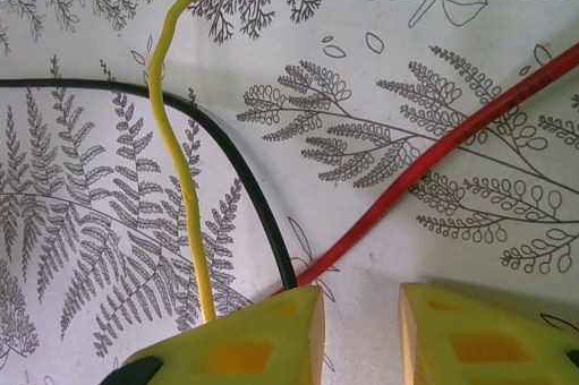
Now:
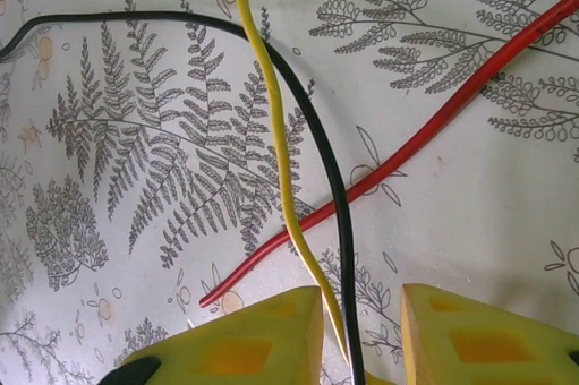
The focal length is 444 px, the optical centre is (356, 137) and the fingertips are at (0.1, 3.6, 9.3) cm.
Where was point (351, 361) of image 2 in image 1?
out of view
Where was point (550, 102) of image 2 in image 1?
[475, 203]
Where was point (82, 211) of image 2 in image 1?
[10, 291]
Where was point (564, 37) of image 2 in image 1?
[486, 138]
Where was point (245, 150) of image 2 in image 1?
[177, 235]
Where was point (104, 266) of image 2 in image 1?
[35, 352]
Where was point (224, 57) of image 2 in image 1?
[153, 136]
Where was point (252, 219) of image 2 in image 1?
[187, 308]
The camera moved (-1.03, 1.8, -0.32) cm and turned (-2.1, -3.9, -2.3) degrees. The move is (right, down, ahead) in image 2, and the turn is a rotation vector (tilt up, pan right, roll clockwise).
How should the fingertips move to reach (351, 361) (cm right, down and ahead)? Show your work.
Same point in image 1: out of view, so can't triangulate
Depth by eye ≈ 10.6 cm
Right of the camera = (x - centre x) · depth / focal length = (351 - 356) · 10.6 / 444 = -0.1 cm
Down from the camera = (y - centre y) · depth / focal length = (361 - 137) · 10.6 / 444 = 5.3 cm
Offset = (right, down, depth) - fingertips = (-0.1, 5.3, 10.6) - (0.1, 3.6, 9.3) = (-0.2, 1.7, 1.3) cm
Between the fingers? no
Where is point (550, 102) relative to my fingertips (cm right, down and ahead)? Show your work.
Same point in image 1: (475, 203)
Lens distortion: small
With the camera's turn undone = (475, 203) rotated by (2.1, 3.9, 2.3) degrees = (505, 193)
Shift in y = 193 - 102 = 91 px
Pixels from centre = 193 - 137 = 56 px
Depth = (focal length · move down - pixels from centre · move ahead) / shift = (444 · 1.8 - 56 · (-0.32)) / 91 = (799.2 - (-17.92)) / 91 = 817.12 / 91 = 9.0 cm
Right of the camera = (x - centre x) · depth / focal length = (550 - 356) · 9.0 / 444 = 3.9 cm
Down from the camera = (y - centre y) · depth / focal length = (102 - 137) · 9.0 / 444 = -0.7 cm
Offset = (right, down, depth) - fingertips = (3.9, -0.7, 9.0) - (0.1, 3.6, 9.3) = (3.8, -4.3, -0.3) cm
Between the fingers? no
